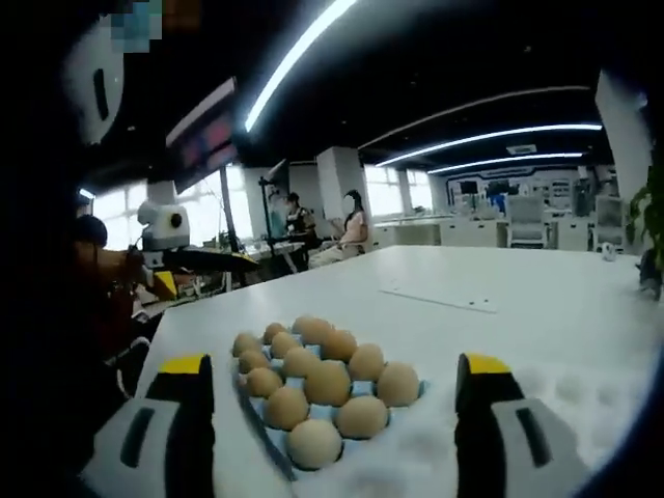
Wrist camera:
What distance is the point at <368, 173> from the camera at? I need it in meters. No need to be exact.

5.63 meters

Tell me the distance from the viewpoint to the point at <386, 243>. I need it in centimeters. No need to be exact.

333 centimeters

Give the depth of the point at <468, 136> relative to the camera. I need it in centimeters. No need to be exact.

354 centimeters

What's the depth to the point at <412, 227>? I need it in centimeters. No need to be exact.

326 centimeters

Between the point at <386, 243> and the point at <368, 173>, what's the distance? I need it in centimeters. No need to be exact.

310 centimeters

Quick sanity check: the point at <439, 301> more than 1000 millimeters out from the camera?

No

